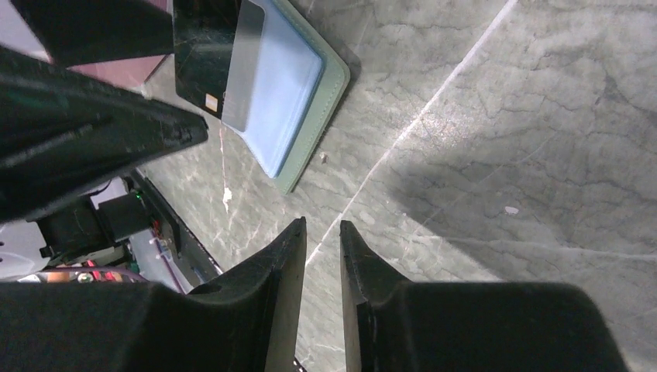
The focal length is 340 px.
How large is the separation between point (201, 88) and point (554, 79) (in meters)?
0.19

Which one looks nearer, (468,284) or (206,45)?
(468,284)

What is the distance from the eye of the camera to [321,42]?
15.2cm

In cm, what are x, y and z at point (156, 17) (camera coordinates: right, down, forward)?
(-10.0, -9.3, 18.6)

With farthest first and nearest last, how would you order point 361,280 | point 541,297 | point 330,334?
point 330,334 > point 361,280 > point 541,297

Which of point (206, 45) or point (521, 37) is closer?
point (521, 37)

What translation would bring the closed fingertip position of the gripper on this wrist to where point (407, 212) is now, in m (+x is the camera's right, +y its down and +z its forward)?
(0.039, -0.006, 0.006)

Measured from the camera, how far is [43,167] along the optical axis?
4.84 inches

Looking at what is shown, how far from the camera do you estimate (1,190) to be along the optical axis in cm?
11.9

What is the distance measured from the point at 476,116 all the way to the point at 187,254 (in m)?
0.46

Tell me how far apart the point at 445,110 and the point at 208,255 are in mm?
366

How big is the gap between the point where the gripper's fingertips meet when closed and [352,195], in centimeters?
3.6

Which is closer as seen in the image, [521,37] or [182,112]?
[521,37]

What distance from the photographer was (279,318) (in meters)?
0.08

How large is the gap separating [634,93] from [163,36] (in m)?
0.22

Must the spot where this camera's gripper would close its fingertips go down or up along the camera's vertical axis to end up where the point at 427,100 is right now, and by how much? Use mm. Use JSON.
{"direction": "up", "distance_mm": 51}

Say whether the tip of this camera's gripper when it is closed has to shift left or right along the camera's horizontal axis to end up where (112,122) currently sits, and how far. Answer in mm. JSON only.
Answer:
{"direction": "left", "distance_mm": 77}

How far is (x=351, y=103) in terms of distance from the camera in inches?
6.21

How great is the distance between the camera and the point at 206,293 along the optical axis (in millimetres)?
68

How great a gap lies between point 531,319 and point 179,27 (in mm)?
214

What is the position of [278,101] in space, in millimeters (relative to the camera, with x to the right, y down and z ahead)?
(-30, -44, 180)

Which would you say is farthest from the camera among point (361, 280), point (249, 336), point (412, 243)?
point (412, 243)

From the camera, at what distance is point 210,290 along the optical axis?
0.234ft

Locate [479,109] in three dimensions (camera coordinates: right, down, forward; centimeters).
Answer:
(5.0, -2.6, 11.6)

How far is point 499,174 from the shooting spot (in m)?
0.12

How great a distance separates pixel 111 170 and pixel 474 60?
5.62 inches

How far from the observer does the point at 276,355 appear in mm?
78
